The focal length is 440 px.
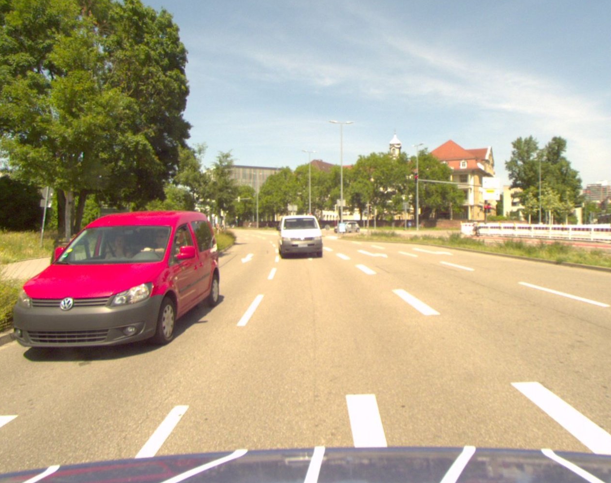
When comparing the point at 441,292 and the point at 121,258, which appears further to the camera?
the point at 441,292

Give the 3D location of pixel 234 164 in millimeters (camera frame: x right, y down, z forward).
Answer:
(-5132, -5584, 32150)

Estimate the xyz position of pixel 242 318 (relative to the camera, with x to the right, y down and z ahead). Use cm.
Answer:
(-112, 137, 806)

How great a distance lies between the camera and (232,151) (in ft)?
106

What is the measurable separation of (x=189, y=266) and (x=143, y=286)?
89 centimetres

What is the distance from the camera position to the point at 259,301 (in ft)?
32.1

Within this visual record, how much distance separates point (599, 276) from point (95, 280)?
1216cm

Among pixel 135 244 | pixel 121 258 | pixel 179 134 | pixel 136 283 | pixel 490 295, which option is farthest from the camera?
pixel 179 134

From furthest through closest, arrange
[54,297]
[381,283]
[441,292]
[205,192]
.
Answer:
[205,192] → [381,283] → [441,292] → [54,297]

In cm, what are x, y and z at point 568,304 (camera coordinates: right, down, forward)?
(491, 117, 815)

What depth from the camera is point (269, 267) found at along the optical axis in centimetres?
1732

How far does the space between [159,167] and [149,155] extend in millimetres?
2484

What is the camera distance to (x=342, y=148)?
154 ft

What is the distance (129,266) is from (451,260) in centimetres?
1384

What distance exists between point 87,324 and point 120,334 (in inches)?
14.8

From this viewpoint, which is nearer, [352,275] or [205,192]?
[352,275]

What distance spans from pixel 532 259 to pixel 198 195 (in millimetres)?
14222

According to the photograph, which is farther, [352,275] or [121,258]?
[352,275]

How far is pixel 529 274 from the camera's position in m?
12.8

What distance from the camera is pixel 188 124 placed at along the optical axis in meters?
30.7

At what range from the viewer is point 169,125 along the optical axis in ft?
102

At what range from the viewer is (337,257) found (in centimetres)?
2076

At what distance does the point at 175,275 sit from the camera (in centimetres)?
635
